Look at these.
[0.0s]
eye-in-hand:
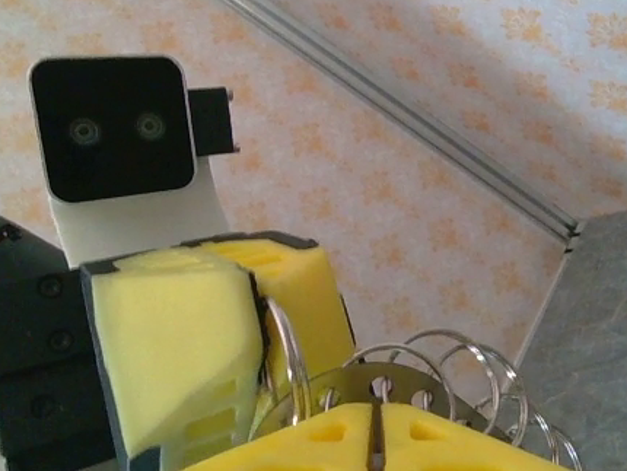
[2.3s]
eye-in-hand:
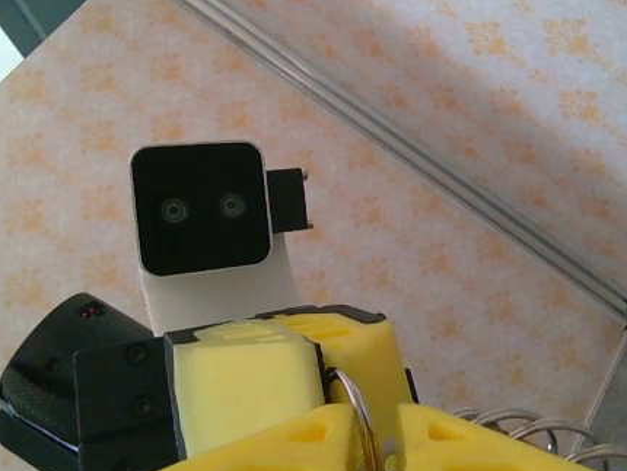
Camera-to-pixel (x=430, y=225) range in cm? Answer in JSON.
{"estimate_cm": 84.9}
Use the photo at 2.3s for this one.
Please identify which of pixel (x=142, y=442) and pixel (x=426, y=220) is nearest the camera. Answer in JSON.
{"estimate": "pixel (x=142, y=442)"}
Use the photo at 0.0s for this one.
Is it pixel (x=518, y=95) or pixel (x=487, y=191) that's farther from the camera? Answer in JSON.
{"estimate": "pixel (x=487, y=191)"}
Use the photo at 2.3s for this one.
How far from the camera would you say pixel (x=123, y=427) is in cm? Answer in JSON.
{"estimate_cm": 16.6}
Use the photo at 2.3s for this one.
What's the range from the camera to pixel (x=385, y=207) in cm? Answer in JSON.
{"estimate_cm": 84.6}
